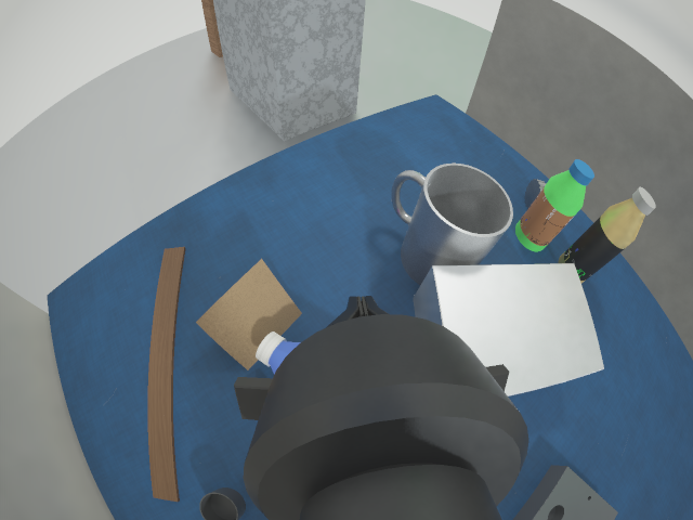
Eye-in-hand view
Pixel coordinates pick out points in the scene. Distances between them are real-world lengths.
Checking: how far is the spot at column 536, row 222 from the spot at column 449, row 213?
12.0 centimeters.
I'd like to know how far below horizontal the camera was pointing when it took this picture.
60 deg.
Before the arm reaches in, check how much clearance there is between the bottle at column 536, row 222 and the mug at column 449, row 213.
8.9 centimeters.
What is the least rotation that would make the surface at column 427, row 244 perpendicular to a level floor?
0 deg.
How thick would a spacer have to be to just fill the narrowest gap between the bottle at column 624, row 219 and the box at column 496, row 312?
5.7 centimeters.
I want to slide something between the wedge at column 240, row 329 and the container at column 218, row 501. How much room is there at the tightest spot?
12.3 centimeters.
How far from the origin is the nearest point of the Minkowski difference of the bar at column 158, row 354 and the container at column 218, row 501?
3.5 centimeters.
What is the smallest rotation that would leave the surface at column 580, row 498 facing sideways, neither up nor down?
90 deg.
